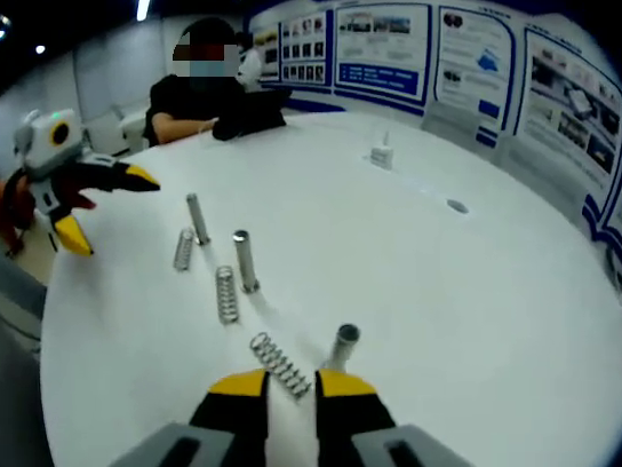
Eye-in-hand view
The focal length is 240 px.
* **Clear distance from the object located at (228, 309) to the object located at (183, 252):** 3.5 centimeters
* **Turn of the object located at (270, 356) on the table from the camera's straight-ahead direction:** 46°
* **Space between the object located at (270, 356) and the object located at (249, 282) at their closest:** 4.0 centimeters
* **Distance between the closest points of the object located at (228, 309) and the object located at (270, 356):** 2.1 centimeters
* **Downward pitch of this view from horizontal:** 38°
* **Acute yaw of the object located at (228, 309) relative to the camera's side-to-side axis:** 76°
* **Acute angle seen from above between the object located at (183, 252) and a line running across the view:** 78°
